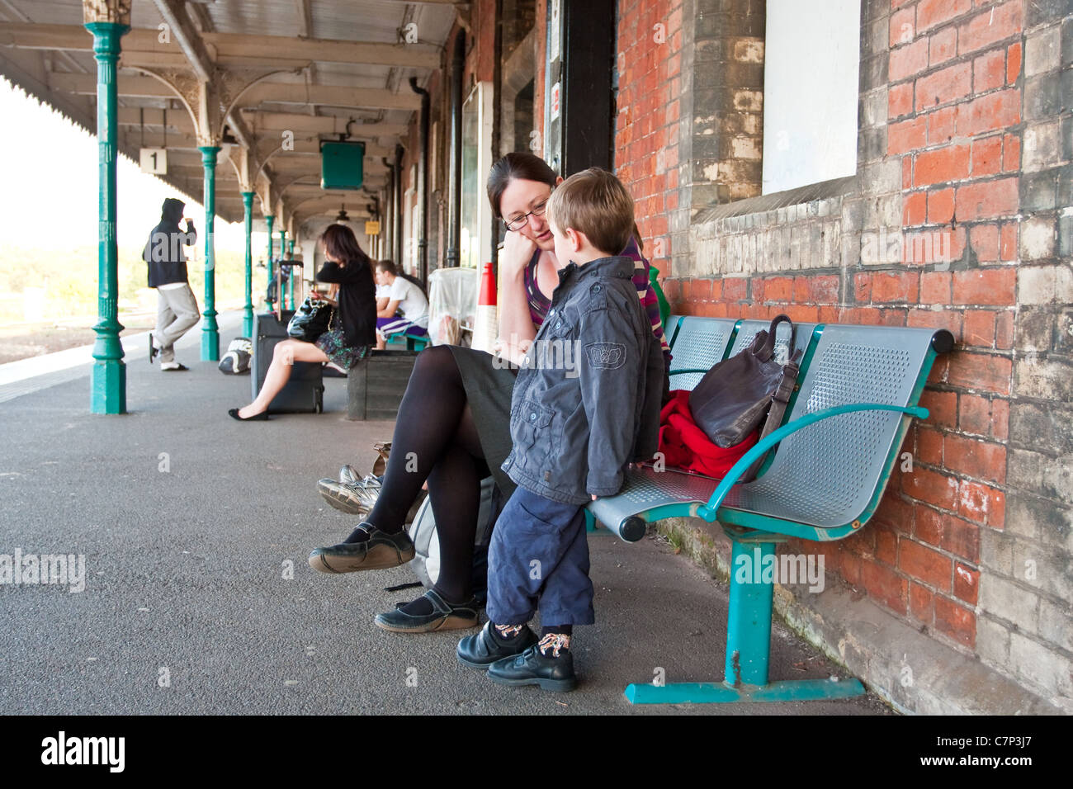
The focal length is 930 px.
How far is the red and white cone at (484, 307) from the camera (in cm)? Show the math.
Edge pixels: (492, 263), (480, 350)
Real span: about 30.9 cm
Span in pixels = sqrt((492 - 480)^2 + (350 - 263)^2) = 88 px
Depth = focal length * real span / span in pixels = 930 * 30.9 / 88 = 326.6 cm
